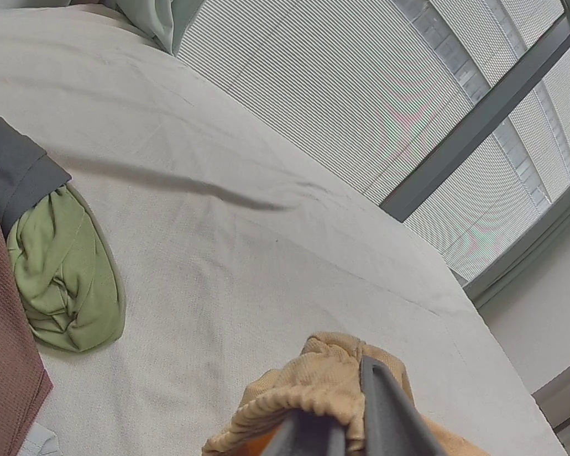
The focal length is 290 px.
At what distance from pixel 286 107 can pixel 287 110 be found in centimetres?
1.2

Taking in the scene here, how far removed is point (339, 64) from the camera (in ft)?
3.420

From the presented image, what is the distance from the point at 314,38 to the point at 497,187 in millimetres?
1313

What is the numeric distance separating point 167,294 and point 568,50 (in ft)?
6.694

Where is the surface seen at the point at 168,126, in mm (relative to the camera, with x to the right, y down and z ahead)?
(-236, -194, 541)

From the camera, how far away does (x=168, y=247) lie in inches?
13.62

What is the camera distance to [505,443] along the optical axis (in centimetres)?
41.2

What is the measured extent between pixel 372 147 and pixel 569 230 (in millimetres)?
1585

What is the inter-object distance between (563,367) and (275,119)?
217.4 centimetres

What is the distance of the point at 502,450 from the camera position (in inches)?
15.28

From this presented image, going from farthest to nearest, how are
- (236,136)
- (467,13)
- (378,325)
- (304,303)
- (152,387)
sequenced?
(467,13) > (236,136) > (378,325) > (304,303) > (152,387)

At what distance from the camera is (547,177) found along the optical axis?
135.0 centimetres

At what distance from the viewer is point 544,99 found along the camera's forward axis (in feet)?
3.499

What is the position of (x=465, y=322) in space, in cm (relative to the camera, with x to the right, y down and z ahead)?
(63.5, 35.6, 87.7)

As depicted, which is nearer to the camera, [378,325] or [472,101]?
[378,325]

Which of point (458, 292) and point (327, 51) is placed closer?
point (327, 51)

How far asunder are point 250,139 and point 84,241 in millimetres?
640

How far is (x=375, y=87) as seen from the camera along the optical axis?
1108 millimetres

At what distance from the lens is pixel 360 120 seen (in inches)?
47.15

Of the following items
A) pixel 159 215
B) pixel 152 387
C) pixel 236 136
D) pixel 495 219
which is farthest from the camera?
pixel 495 219

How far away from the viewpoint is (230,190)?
528 millimetres

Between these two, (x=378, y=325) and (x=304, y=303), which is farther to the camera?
(x=378, y=325)

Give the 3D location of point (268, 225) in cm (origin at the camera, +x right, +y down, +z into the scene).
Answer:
(-3.1, -0.5, 53.5)
